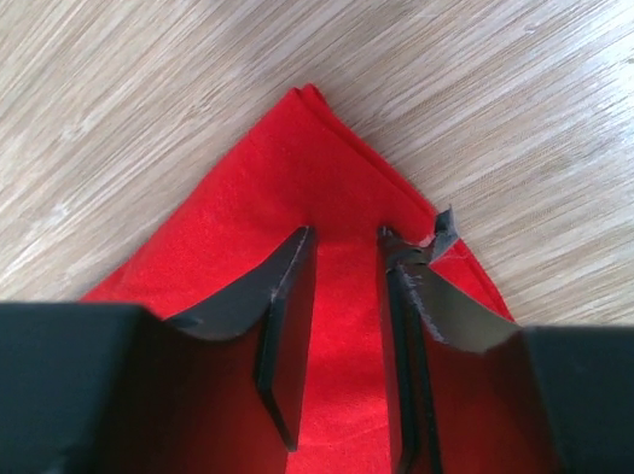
**In this wrist-cam shot, is the red cloth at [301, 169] right of the fingers?**
no

**What's the range from the camera to the red cloth? Measure in millimetres.**
about 149 millimeters

